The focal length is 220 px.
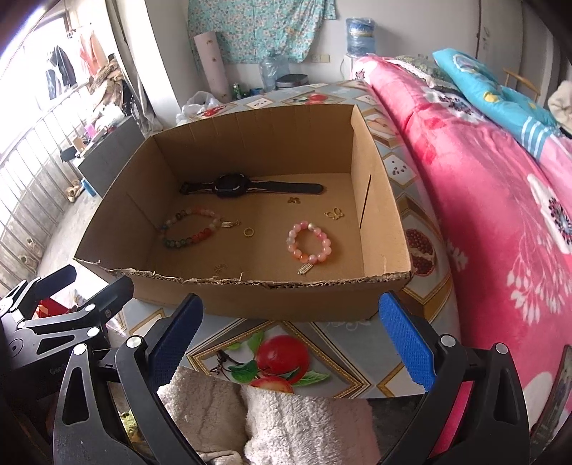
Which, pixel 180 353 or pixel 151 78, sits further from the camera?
pixel 151 78

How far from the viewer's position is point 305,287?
0.115 meters

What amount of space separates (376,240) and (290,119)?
0.184m

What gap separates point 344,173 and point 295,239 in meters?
0.135

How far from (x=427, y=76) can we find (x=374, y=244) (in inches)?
25.78

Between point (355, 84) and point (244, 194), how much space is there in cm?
52.4

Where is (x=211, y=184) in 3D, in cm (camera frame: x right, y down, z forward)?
(-13.0, -8.2, 33.0)

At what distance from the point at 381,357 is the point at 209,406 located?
0.207 metres

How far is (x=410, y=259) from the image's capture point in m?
0.106

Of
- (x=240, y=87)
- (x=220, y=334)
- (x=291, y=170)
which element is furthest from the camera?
(x=240, y=87)

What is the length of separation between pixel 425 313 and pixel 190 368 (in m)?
0.253

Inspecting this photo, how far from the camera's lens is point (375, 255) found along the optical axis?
17.7 centimetres

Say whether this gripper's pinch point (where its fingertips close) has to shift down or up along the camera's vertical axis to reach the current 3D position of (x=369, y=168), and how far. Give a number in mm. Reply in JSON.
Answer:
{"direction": "up", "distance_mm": 98}

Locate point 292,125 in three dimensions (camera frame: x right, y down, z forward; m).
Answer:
(0.000, -0.140, 0.258)

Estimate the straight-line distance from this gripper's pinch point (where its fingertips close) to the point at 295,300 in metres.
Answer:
0.010

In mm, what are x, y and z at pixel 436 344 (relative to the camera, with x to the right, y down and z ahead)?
(54, 41, 62)

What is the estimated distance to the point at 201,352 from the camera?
7.62 inches

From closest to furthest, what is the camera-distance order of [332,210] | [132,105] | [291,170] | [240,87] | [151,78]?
[332,210], [291,170], [151,78], [132,105], [240,87]

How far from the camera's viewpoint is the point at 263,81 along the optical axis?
1.647 metres

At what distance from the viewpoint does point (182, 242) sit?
268 millimetres

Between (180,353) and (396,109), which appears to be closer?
(180,353)

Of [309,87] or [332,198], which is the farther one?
[309,87]

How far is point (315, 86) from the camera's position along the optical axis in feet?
1.826

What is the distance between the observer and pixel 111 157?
106.4cm

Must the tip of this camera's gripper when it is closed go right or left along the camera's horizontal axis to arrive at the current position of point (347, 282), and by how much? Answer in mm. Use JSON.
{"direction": "right", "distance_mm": 27}

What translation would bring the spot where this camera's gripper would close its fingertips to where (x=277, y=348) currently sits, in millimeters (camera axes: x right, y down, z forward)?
(-16, 72, 62)

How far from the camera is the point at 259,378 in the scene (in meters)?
0.175
